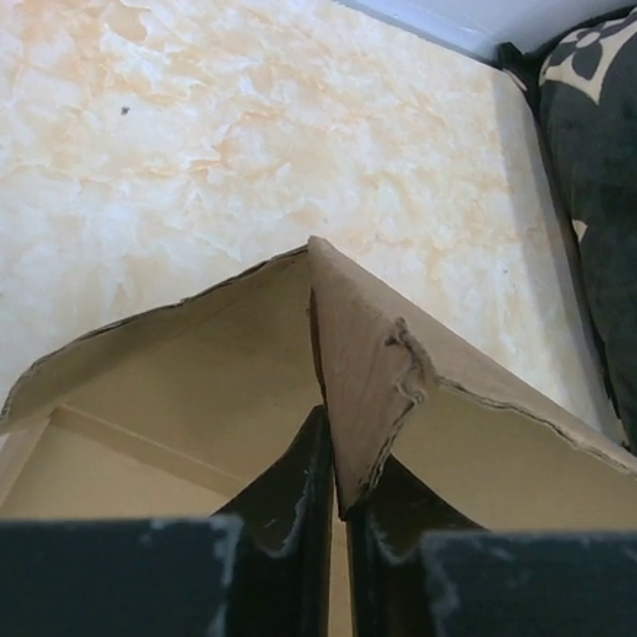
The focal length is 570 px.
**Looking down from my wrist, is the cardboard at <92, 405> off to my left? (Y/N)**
Y

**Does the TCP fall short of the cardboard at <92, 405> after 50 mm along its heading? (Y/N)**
Y

